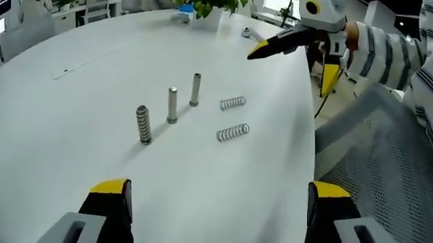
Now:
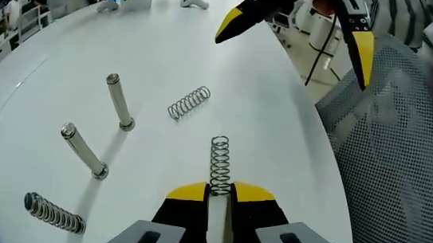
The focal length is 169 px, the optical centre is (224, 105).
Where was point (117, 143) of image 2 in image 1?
[184, 111]
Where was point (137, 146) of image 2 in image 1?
[196, 116]
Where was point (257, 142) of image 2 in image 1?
[264, 135]
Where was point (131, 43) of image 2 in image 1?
[200, 57]
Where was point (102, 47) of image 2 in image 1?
[177, 53]
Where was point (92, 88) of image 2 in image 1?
[170, 78]
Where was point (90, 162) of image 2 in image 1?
[171, 111]
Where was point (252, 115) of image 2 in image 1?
[266, 122]
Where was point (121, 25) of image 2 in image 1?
[192, 40]
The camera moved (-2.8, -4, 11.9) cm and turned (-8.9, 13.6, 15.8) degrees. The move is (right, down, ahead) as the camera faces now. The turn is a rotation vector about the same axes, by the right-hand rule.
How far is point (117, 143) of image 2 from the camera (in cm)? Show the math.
In image 1: (184, 111)
Lens distortion: too large to triangulate
Depth ≈ 13.4 cm
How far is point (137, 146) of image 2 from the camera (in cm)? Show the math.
In image 1: (196, 116)
Lens distortion: too large to triangulate
Depth ≈ 13.7 cm
